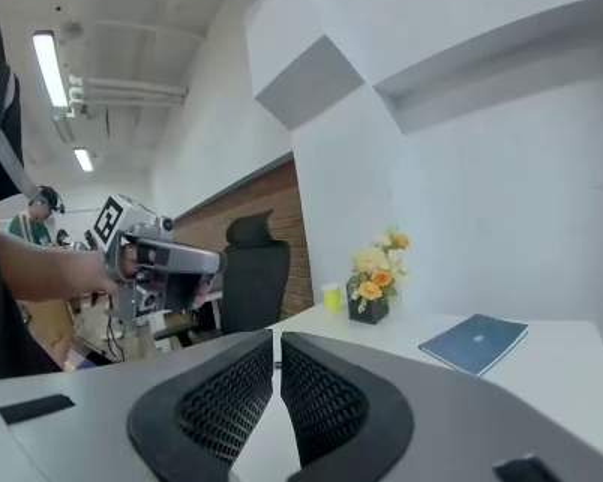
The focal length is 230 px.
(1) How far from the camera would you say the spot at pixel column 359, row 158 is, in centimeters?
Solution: 71.4 centimeters.
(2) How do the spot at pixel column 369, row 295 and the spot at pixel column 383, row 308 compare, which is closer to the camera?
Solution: The spot at pixel column 369, row 295.
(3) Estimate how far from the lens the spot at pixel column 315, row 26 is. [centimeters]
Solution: 53.8 centimeters.
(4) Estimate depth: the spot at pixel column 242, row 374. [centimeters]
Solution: 8.2 centimeters.
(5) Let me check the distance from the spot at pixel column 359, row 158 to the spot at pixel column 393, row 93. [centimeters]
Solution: 29.1 centimeters.
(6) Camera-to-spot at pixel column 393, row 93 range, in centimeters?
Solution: 69.9 centimeters.
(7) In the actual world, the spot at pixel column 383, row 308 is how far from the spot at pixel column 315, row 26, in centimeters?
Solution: 88.4 centimeters.
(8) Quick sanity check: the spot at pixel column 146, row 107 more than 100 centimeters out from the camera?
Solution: Yes.
